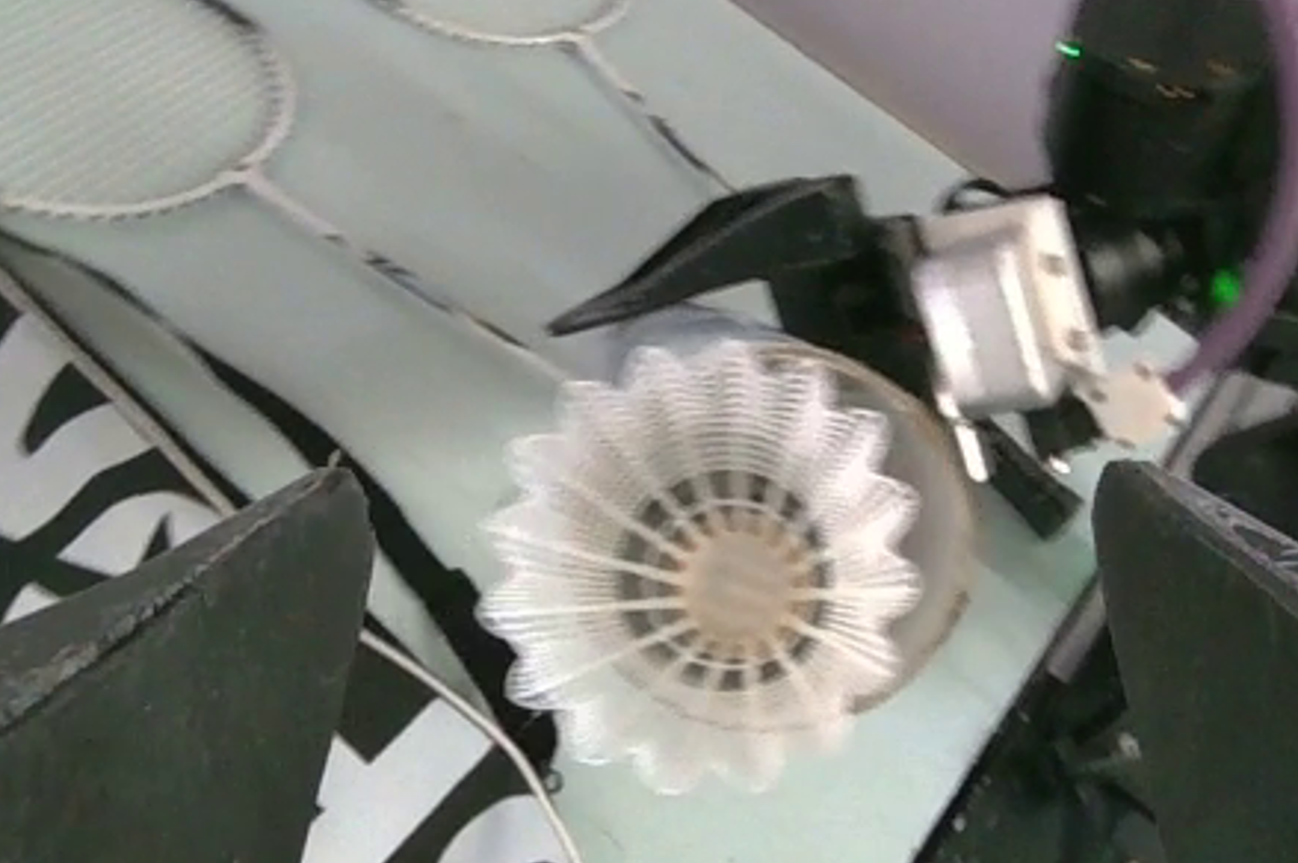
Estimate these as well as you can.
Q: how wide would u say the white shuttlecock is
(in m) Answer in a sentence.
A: The true width of the white shuttlecock is 0.067 metres.
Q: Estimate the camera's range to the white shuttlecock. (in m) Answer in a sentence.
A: The depth at the white shuttlecock is 0.212 metres.
